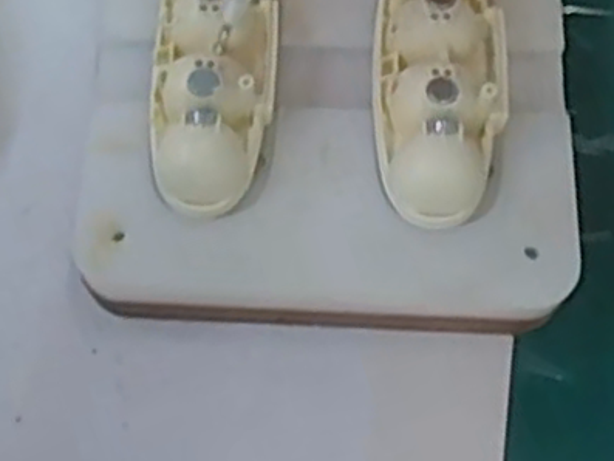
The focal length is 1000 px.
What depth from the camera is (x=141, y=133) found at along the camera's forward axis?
0.204 m

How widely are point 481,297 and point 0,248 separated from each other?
0.102 m

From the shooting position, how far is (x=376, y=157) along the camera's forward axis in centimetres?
20.3

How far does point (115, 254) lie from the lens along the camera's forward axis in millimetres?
198

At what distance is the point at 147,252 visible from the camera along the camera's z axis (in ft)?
0.650

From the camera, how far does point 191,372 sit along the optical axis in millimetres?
209

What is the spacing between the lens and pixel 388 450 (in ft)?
0.664

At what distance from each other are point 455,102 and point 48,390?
0.101 metres

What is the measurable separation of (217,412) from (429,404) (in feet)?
0.141

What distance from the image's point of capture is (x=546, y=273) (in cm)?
19.7

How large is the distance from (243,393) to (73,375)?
0.116 ft

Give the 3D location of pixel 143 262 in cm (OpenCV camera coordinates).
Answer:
(-3.3, 0.6, 19.8)

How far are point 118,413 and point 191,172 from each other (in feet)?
0.172

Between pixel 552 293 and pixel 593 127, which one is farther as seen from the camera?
pixel 593 127

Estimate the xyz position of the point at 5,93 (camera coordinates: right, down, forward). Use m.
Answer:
(-0.071, -0.032, 0.231)

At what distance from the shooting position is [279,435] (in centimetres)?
20.4

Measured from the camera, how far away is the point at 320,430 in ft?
0.671

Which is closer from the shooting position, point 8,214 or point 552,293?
point 552,293

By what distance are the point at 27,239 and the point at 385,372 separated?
0.081 m

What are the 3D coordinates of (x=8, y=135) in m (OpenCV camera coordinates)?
(-0.069, -0.022, 0.227)

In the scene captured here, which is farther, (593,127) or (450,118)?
(593,127)
